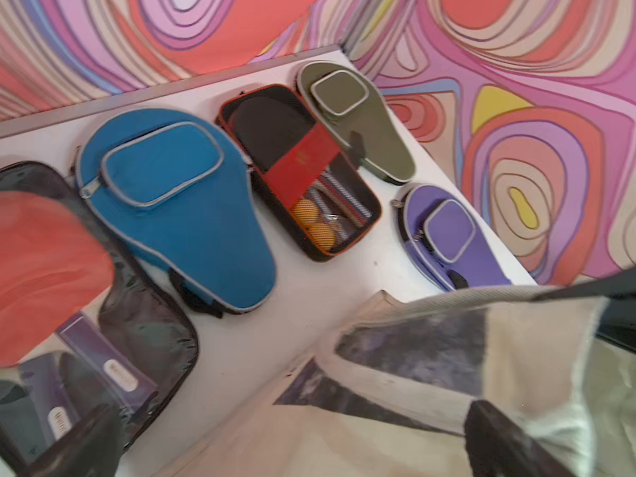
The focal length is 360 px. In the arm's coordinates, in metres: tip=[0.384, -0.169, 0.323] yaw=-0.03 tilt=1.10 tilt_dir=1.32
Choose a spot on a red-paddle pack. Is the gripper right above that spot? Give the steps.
Red-paddle pack: at (11, 297)
Spot straight below the gripper: (155, 461)
Gap right in the image ≈ -0.153 m
Gap up in the image ≈ 0.116 m
Image right, in the arm's axes = (cos(yaw), sin(yaw)) = (cos(-0.03), sin(-0.03)) = (1.000, -0.030)
Image up, in the arm's axes = (-sin(yaw), cos(yaw)) = (0.030, 1.000)
Move = gap right × image right + gap up × image up = -0.153 × (1.000, -0.030) + 0.116 × (0.030, 1.000) = (-0.150, 0.121) m
New position = tip + move = (0.384, -0.169) + (-0.150, 0.121) = (0.234, -0.048) m
Distance to move = √((-0.150)² + 0.121²) = 0.193 m
Lined up (within 0.02 m)? 0.193 ≥ 0.02, so no
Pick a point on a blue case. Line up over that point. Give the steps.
Blue case: at (176, 203)
Spot straight below the gripper: (155, 461)
Gap right in the image ≈ -0.029 m (as if seen from straight overhead; perspective puts the point's pixel right of the landing spot)
Gap up in the image ≈ 0.248 m
Image right, in the arm's axes = (cos(yaw), sin(yaw)) = (cos(-0.03), sin(-0.03)) = (1.000, -0.030)
Image up, in the arm's axes = (-sin(yaw), cos(yaw)) = (0.030, 1.000)
Move = gap right × image right + gap up × image up = -0.029 × (1.000, -0.030) + 0.248 × (0.030, 1.000) = (-0.022, 0.249) m
New position = tip + move = (0.384, -0.169) + (-0.022, 0.249) = (0.362, 0.080) m
Distance to move = √((-0.022)² + 0.249²) = 0.250 m
Lined up already (within 0.02 m)? 0.250 ≥ 0.02, so no
